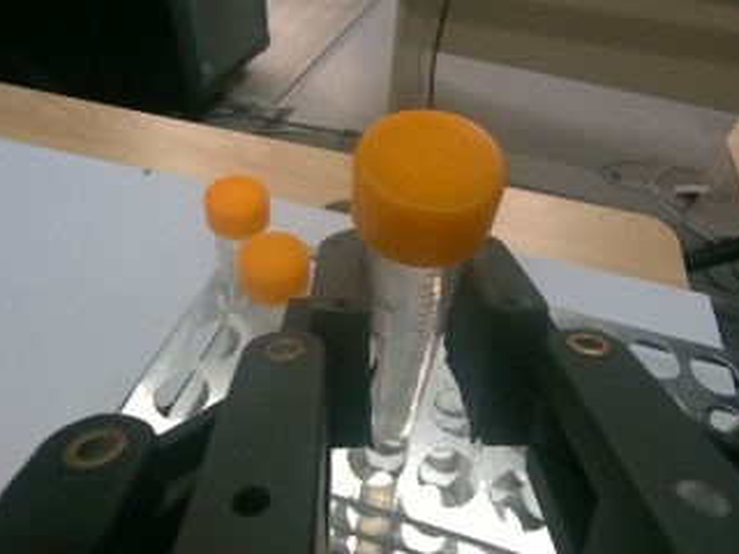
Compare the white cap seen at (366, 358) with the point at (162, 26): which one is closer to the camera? Not in this picture
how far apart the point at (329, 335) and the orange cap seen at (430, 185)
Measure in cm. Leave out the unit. 3.2
